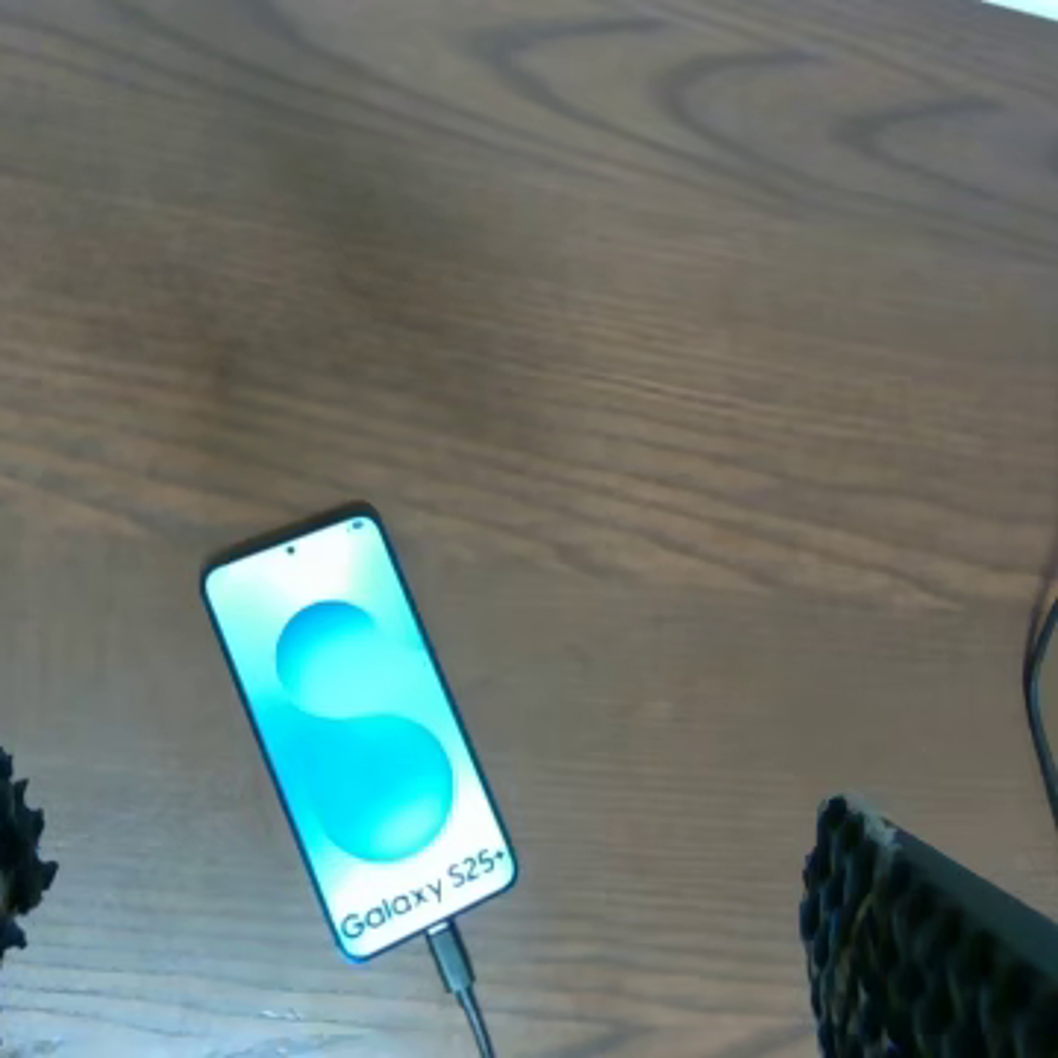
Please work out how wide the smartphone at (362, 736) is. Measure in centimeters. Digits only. 7.3
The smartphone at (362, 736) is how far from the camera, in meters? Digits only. 0.366
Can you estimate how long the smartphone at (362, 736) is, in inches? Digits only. 6.3
